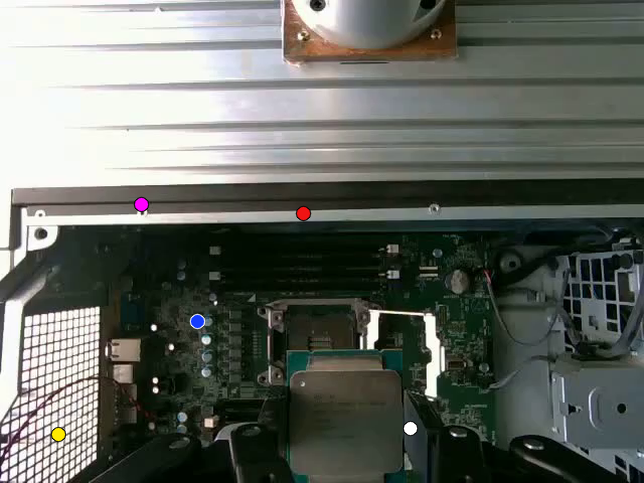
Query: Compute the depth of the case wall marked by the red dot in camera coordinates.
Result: About 18.6 cm
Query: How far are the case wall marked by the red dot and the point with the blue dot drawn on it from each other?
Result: About 19.0 cm
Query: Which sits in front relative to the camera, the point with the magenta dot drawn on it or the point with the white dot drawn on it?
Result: The point with the white dot drawn on it
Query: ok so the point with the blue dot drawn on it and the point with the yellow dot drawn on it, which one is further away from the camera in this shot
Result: The point with the blue dot drawn on it
